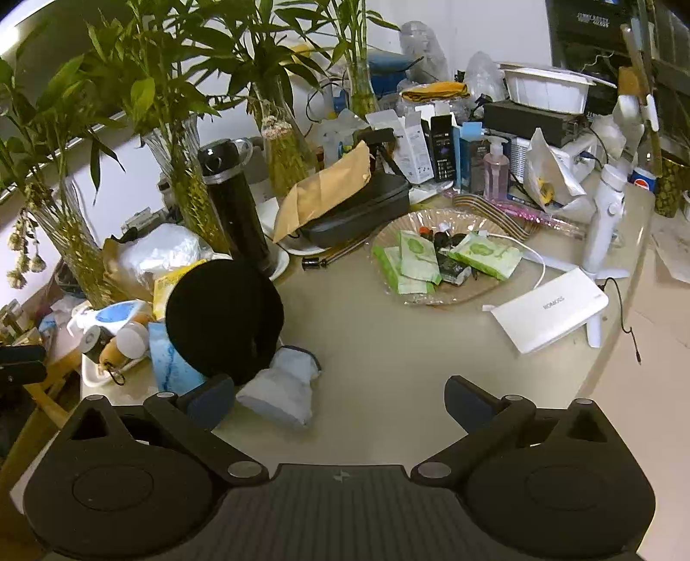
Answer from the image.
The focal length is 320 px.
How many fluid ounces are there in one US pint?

There are 16 US fluid ounces in one US pint.

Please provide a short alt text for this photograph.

A cluttered table with leafy plants in vases and assorted household items, seen above a dark gripper.

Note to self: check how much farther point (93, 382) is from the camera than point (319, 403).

5.4 cm.

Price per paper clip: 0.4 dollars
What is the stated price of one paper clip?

The stated price of one paper clip is 0.4 dollars.

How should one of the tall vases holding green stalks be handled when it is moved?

Keep it upright and grip firmly.

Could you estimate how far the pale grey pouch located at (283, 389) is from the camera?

About 32.0 cm.

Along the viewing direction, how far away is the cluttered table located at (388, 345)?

Somewhere near 39.4 cm.

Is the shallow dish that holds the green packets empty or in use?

In use, holding several items.

